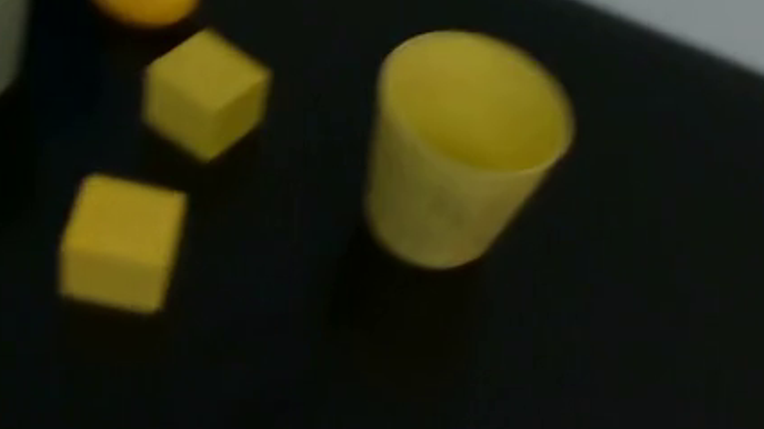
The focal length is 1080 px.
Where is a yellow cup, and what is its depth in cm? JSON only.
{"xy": [472, 122], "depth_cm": 47.5}
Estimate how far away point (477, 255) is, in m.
0.48
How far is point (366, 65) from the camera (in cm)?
54.9
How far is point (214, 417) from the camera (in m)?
0.40
